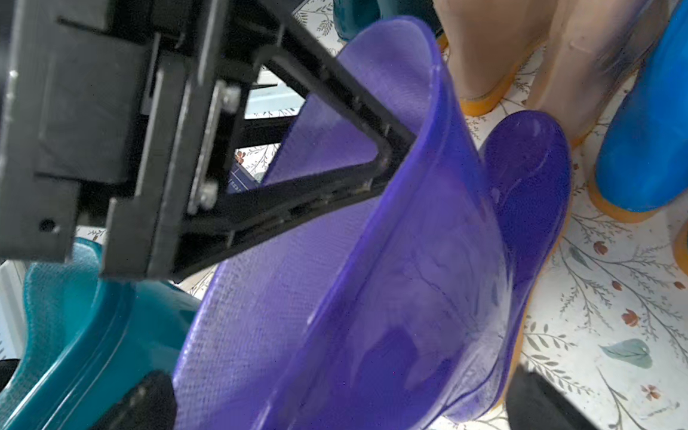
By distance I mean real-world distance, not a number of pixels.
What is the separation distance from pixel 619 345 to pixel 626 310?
27mm

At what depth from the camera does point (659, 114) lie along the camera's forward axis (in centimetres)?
23.4

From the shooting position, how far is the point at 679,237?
0.337 m

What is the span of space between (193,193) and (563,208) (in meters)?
0.317

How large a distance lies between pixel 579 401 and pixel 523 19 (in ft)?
1.022

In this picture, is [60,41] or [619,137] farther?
[619,137]

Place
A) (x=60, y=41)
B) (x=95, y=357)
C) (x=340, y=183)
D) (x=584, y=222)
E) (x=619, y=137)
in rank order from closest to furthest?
1. (x=60, y=41)
2. (x=340, y=183)
3. (x=95, y=357)
4. (x=619, y=137)
5. (x=584, y=222)

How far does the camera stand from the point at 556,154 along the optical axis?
0.327 m

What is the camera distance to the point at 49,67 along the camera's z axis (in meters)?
0.075

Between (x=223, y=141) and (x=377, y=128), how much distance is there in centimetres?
4.6

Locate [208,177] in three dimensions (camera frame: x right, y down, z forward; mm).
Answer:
(-31, -9, 92)

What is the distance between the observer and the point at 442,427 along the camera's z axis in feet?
1.124

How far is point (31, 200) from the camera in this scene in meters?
0.081

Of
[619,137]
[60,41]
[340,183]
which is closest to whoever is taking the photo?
[60,41]

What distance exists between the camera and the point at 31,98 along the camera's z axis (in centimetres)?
7.6

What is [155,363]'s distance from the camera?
0.578ft

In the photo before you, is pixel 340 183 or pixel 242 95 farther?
pixel 340 183

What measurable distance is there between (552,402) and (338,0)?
1.477 feet

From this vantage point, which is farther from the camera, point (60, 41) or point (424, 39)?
point (424, 39)

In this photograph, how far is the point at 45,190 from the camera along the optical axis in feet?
0.264

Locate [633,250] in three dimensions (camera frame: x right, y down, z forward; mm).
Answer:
(248, 27, 349)

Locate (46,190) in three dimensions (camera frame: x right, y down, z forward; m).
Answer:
(-0.060, -0.005, 0.081)

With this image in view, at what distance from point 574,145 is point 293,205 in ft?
1.181
